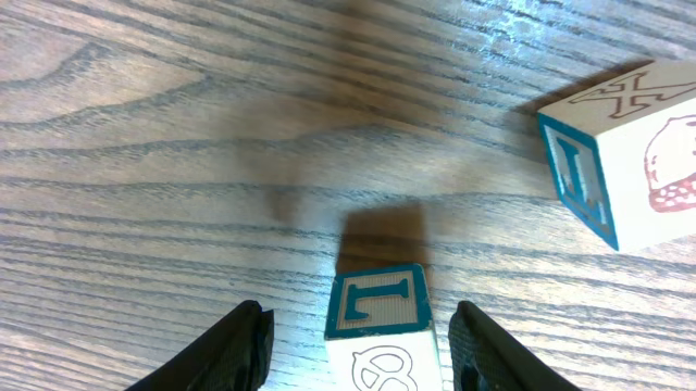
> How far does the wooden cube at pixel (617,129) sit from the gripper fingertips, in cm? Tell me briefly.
It's 7.6 cm.
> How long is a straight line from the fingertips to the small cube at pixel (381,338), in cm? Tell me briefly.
1.2 cm in a straight line.
